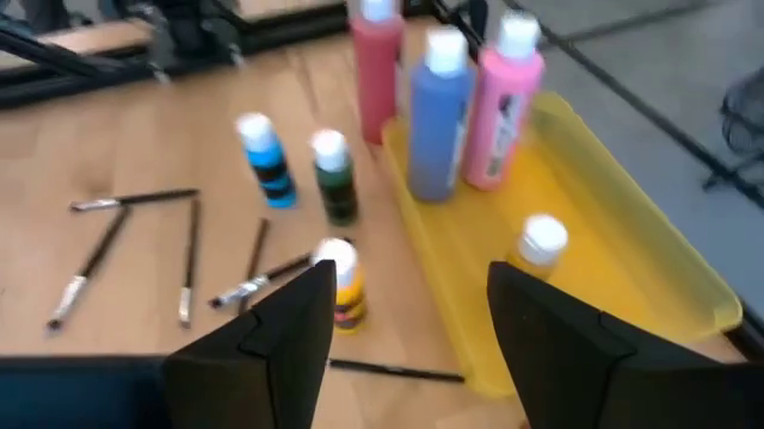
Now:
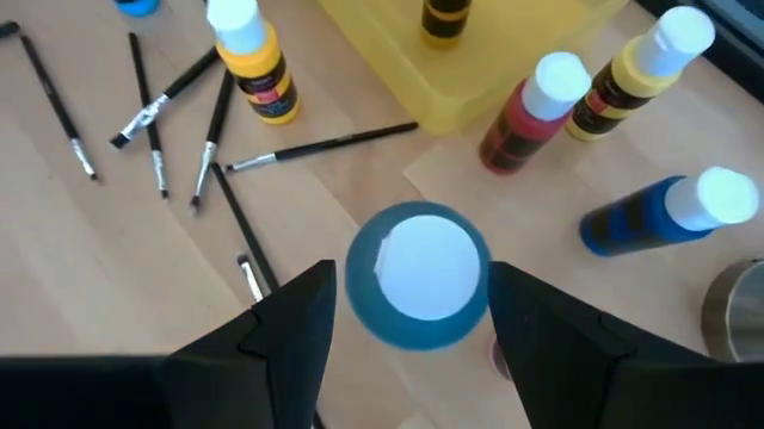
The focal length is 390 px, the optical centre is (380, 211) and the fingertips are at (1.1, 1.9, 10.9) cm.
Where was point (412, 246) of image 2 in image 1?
out of view
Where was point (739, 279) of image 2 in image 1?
out of view
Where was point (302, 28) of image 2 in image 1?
[391, 256]
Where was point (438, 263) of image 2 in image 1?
out of view
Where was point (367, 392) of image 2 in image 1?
out of view
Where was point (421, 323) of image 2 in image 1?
out of view
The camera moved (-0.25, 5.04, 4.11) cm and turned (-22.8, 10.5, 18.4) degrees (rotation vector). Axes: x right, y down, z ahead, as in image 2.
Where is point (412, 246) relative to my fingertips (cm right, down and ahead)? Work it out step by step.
In image 1: out of view, so can't triangulate
Depth ≈ 10.3 cm
Right of the camera = (x − centre x) × depth ÷ focal length = (412 − 380) × 10.3 ÷ 390 = 0.8 cm
Down from the camera = (y − centre y) × depth ÷ focal length = (246 − 211) × 10.3 ÷ 390 = 0.9 cm
From the fingertips = (right, down, depth) − fingertips = (0.8, 0.9, 10.3) − (1.1, 1.9, 10.9) = (-0.3, -1.0, -0.6) cm
Is that point where the fingertips would close? maybe
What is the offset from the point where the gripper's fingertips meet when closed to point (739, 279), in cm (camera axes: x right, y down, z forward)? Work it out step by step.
In image 1: out of view, so can't triangulate
Depth ≈ 24.3 cm
Right of the camera ≈ 22.7 cm
Down from the camera ≈ 4.3 cm
From the fingertips = (right, down, depth) − fingertips = (22.7, 4.3, 24.3) − (1.1, 1.9, 10.9) = (21.6, 2.4, 13.4) cm
Is that point where the fingertips would close? no
